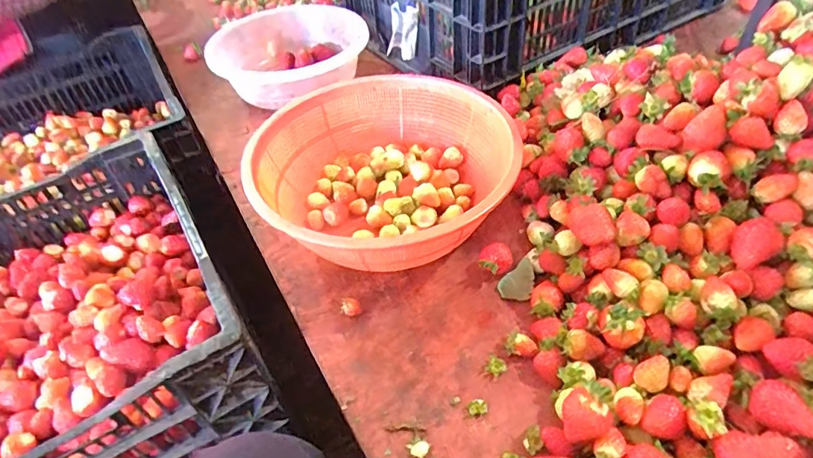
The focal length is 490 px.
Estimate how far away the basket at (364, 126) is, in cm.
55.7
